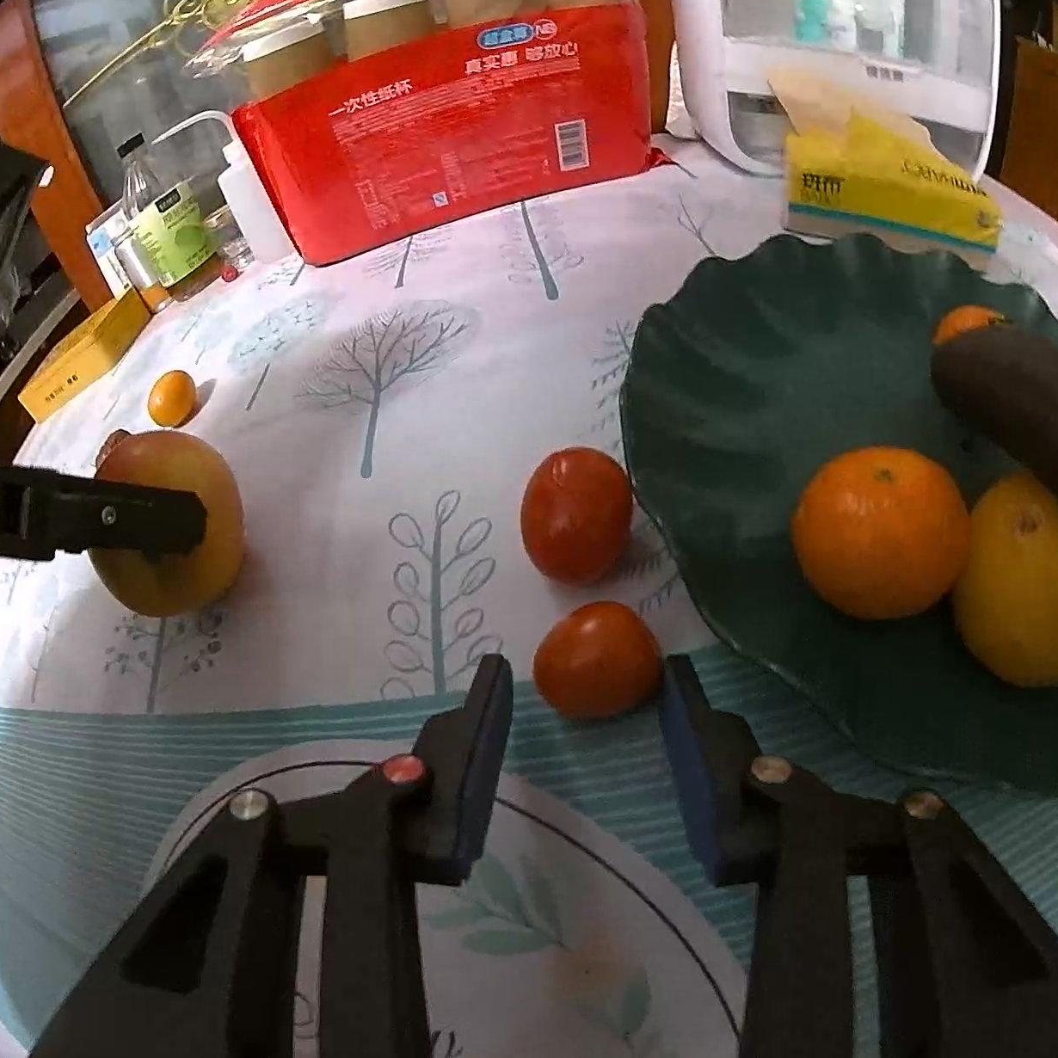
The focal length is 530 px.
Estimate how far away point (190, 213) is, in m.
0.338
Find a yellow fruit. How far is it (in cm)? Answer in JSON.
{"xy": [1014, 621], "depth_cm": 8.8}
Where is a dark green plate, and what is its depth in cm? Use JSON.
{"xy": [790, 357], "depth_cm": 18.7}
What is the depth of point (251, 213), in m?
0.334
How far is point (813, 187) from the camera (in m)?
0.229
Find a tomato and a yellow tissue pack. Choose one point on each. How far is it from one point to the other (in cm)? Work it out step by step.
Tomato: at (575, 508), depth ≈ 13.2 cm
Yellow tissue pack: at (866, 167), depth ≈ 20.9 cm
Gap across the image ≈ 25.4 cm
Depth gap = 20.9 - 13.2 = 7.7 cm
Straight-line distance = √(gap across the image² + depth gap²) = √(25.4² + 7.7²) = 26.5 cm
